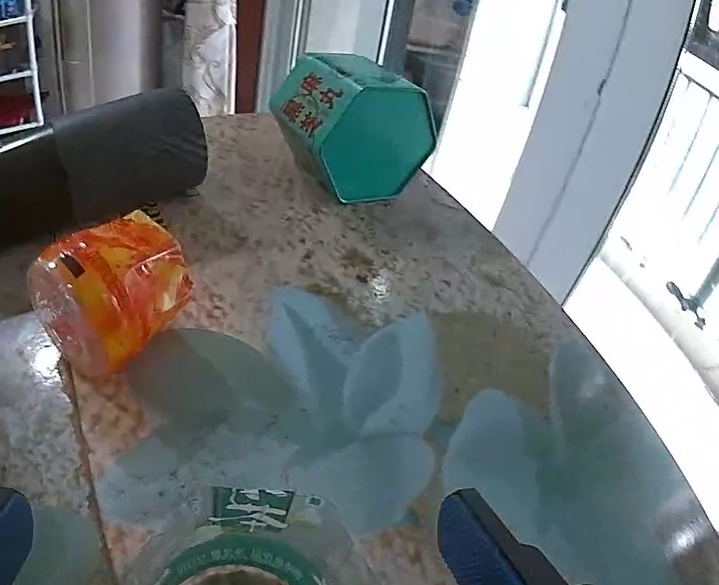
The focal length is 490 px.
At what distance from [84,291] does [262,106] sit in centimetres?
156.9

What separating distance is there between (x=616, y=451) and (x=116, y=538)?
0.922 ft

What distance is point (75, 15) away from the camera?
1123mm

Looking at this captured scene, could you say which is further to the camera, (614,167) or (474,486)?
(614,167)

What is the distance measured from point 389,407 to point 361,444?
0.094 ft

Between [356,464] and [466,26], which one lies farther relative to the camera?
[466,26]

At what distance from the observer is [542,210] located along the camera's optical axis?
0.717 meters

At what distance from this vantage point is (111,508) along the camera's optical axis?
166 millimetres

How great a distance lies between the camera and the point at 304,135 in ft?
1.129

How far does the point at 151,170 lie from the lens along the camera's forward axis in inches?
11.23

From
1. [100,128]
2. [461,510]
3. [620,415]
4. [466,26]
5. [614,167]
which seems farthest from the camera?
[466,26]

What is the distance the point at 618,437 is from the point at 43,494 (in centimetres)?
32.2

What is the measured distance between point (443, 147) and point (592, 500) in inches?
77.59

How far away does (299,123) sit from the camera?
351mm

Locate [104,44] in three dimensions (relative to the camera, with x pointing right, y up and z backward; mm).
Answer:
(-722, 795, -1208)

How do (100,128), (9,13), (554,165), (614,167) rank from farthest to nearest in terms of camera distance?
(9,13)
(554,165)
(614,167)
(100,128)

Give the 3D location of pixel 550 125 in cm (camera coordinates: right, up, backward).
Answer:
(29.5, 24.9, -66.0)

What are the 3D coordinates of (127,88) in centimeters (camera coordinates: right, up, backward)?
(-70.1, 68.6, -134.7)

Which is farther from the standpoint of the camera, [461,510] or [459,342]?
[459,342]

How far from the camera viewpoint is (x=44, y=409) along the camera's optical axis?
18.9 centimetres

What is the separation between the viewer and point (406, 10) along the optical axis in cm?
94.3

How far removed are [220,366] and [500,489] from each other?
156 millimetres

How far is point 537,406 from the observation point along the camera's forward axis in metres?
0.272
